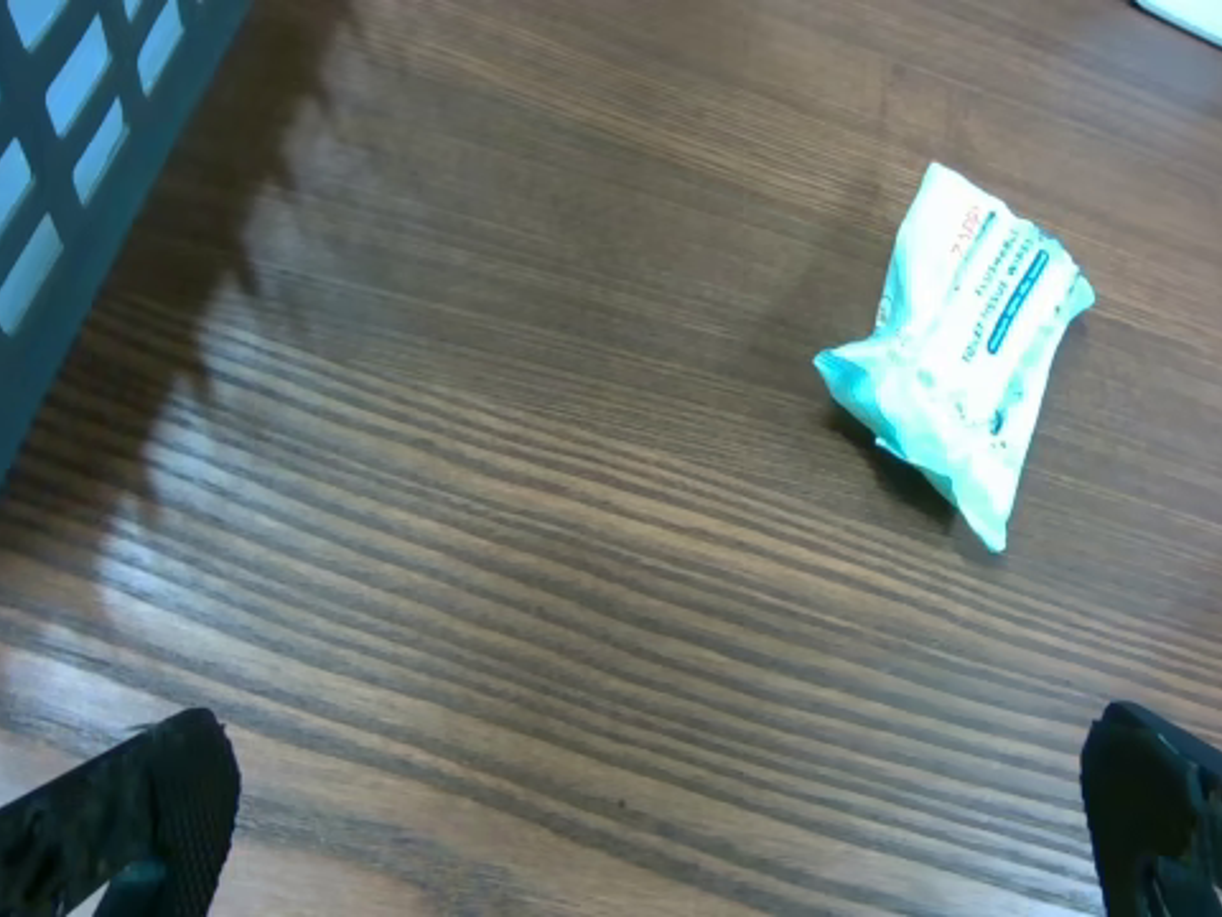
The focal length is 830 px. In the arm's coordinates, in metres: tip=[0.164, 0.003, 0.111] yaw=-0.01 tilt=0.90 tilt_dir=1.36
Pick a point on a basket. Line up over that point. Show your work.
Basket: pixel (19, 98)
Where the gripper would land: (530, 793)
Error right in the image ≈ -0.114 m
Error up in the image ≈ 0.115 m
Image right, in the arm's axes = (cos(yaw), sin(yaw)) = (cos(-0.01), sin(-0.01)) = (1.000, -0.010)
Image up, in the arm's axes = (-sin(yaw), cos(yaw)) = (0.010, 1.000)
Move = error right · image right + error up · image up = -0.114 · (1.000, -0.010) + 0.115 · (0.010, 1.000) = (-0.113, 0.116) m
Goal = tip + move = (0.164, 0.003) + (-0.113, 0.116) = (0.051, 0.119) m
Length of the move = √((-0.113)² + 0.116²) = 0.162 m
Lined up to begin with (within 0.02 m)? 0.162 ≥ 0.02, so no
